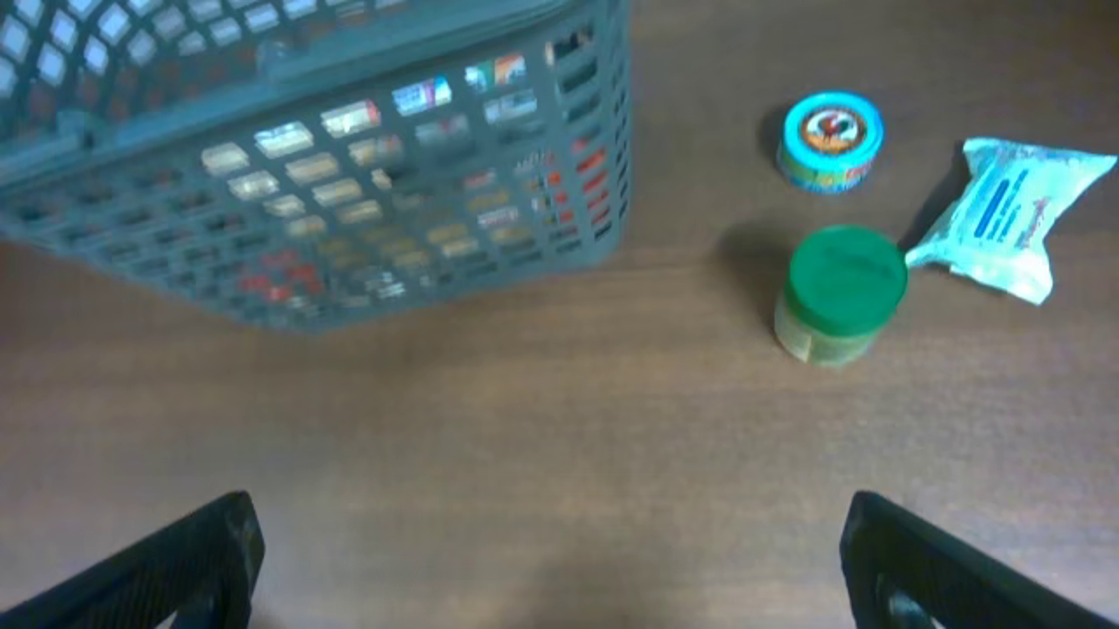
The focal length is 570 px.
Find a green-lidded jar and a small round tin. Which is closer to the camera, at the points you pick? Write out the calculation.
Green-lidded jar: at (848, 273), depth ~ 33.9 cm
Small round tin: at (833, 133), depth ~ 43.8 cm
Comparison: 33.9 < 43.8
Answer: green-lidded jar
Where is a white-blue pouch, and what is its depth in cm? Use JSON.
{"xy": [985, 238], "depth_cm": 37.9}
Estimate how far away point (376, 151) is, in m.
0.29
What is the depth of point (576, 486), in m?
0.41
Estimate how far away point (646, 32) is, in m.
0.57
